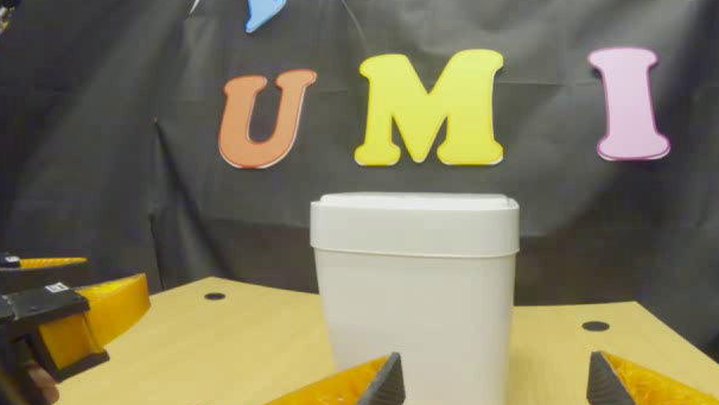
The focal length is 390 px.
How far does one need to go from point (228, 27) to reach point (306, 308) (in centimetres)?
99.5

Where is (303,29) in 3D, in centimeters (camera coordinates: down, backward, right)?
(-54.5, -99.2, -20.4)

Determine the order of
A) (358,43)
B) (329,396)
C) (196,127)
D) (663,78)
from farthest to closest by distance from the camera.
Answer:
(196,127) > (358,43) > (663,78) > (329,396)

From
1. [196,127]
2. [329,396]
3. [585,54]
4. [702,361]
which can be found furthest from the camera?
[196,127]

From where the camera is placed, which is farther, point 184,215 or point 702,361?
point 184,215

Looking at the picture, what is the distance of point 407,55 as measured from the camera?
871 millimetres

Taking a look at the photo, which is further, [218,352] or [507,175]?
[507,175]

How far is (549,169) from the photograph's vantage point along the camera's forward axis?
0.728 metres

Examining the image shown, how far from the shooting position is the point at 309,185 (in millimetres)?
961

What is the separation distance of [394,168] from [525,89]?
1.194ft

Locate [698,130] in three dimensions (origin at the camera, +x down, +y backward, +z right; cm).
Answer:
(-18.7, -56.3, 71.3)

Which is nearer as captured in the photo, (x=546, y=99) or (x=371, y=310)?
(x=371, y=310)

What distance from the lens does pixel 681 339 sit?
0.450 meters

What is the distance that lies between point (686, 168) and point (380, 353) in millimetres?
756

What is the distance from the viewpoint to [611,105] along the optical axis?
0.648m

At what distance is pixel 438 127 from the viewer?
839mm

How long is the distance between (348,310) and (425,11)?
2.776 ft

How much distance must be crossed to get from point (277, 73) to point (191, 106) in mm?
339

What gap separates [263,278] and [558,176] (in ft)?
2.681

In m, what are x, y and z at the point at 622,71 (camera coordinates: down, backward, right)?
(-0.334, -0.633, 0.545)

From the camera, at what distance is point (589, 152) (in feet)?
2.237

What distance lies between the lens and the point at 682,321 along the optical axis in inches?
23.38

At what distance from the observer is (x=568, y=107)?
70.5 cm
